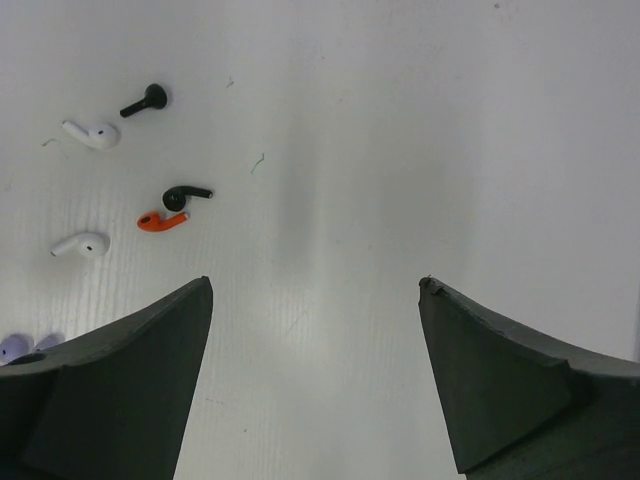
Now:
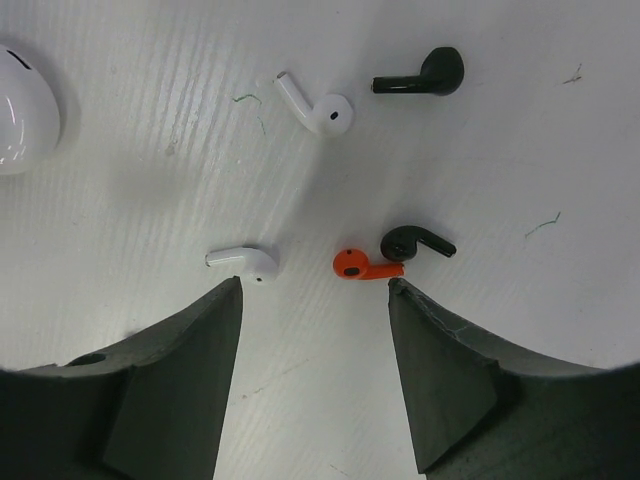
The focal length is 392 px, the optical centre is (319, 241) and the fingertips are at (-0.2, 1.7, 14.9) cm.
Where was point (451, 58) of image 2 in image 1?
[155, 87]
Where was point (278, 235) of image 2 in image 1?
[97, 220]
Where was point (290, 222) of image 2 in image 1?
[102, 209]
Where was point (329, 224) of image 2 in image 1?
[128, 202]
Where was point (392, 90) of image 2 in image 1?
[130, 112]
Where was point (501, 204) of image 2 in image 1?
[226, 158]
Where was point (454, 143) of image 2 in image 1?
[182, 132]
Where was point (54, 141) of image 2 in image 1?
out of view
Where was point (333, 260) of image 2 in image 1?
[140, 225]
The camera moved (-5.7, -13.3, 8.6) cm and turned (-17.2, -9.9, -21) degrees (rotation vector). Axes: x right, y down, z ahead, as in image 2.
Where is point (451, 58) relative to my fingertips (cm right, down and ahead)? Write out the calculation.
In image 1: (155, 87)
Lens distortion: small
With the camera's turn undone = (155, 87) rotated by (17.2, 9.9, 21) degrees = (302, -106)
Disparity in y = -106 - 58 = -164 px
Pixels from centre = -106 - 241 = -347 px
Depth = (focal length * move down - pixels from centre * move ahead) / disparity = (392 * (-13.3) - (-347) * 8.6) / (-164) = (-5213.6 - (-2984.2)) / (-164) = -2229.4 / (-164) = 13.6 cm
Right of the camera = (x - centre x) * depth / focal length = (451 - 319) * 13.6 / 392 = 4.6 cm
Down from the camera = (y - centre y) * depth / focal length = (58 - 241) * 13.6 / 392 = -6.3 cm
From the fingertips = (right, down, depth) - fingertips = (4.6, -6.3, 13.6) - (-0.2, 1.7, 14.9) = (4.8, -8.0, -1.3) cm
Is that point where the fingertips would close? no
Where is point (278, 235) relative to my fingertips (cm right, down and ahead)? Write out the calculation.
In image 1: (97, 220)
Lens distortion: small
With the camera's turn undone = (97, 220) rotated by (17.2, 9.9, 21) degrees = (206, 36)
Disparity in y = 36 - 235 = -199 px
Pixels from centre = 36 - 241 = -205 px
Depth = (focal length * move down - pixels from centre * move ahead) / disparity = (392 * (-13.3) - (-205) * 8.6) / (-199) = (-5213.6 - (-1763)) / (-199) = -3450.6 / (-199) = 17.3 cm
Right of the camera = (x - centre x) * depth / focal length = (278 - 319) * 17.3 / 392 = -1.8 cm
Down from the camera = (y - centre y) * depth / focal length = (235 - 241) * 17.3 / 392 = -0.3 cm
From the fingertips = (right, down, depth) - fingertips = (-1.8, -0.3, 17.3) - (-0.2, 1.7, 14.9) = (-1.6, -2.0, 2.4) cm
Is that point where the fingertips would close? no
